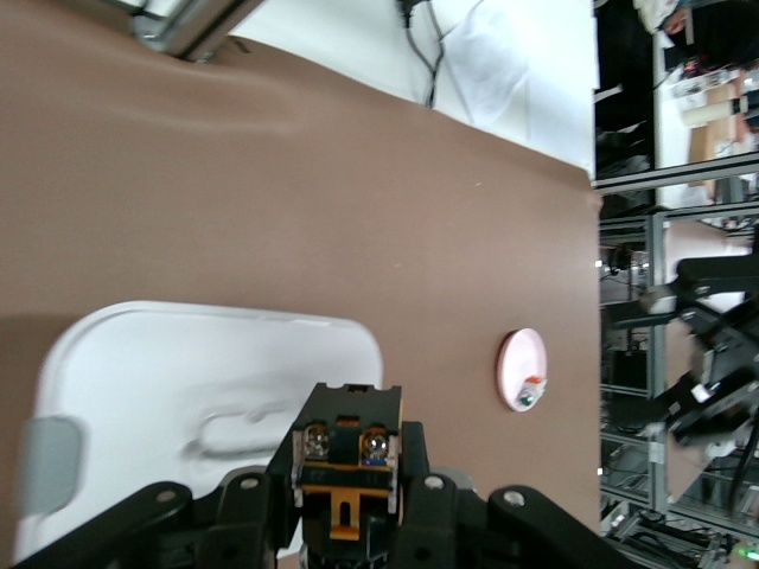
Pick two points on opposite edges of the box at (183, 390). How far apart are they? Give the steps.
True size ≈ 30.5 cm
Opposite edges: (24, 448), (362, 327)
Size in the image = √((362 − 24)² + (448 − 327)²) = 359 px
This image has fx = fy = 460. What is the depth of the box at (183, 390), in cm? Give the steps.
Distance from the camera = focal length × true size ÷ size in the image = 460 × 30.5 ÷ 359 = 39.1 cm
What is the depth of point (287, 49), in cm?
63.2
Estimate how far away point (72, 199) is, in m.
0.46
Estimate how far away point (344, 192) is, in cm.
69.0
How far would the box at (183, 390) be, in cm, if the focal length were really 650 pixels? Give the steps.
Distance from the camera = focal length × true size ÷ size in the image = 650 × 30.5 ÷ 359 = 55.2 cm
